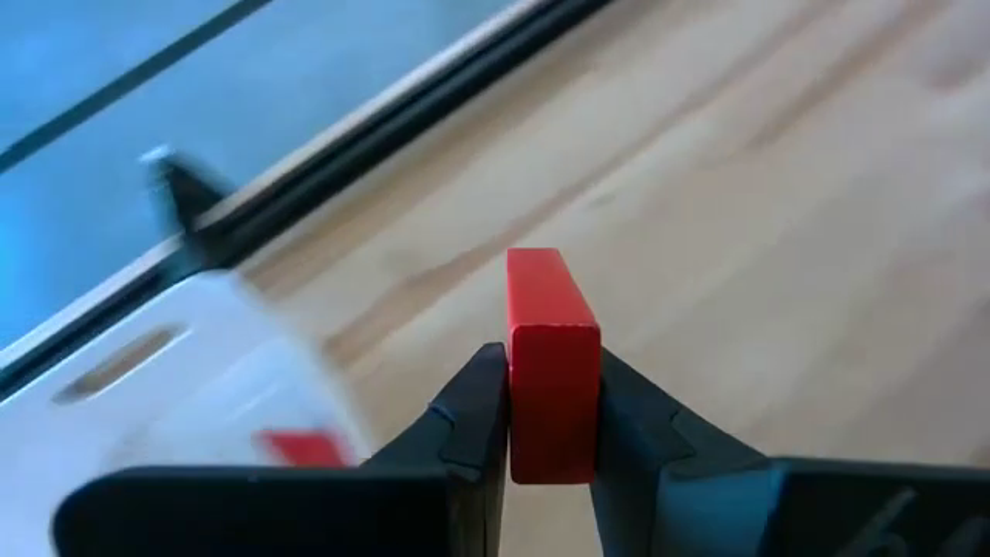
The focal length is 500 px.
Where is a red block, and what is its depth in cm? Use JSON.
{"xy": [554, 334], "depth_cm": 7.9}
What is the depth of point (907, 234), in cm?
27.2
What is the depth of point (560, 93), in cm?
31.9
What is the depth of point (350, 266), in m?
0.297
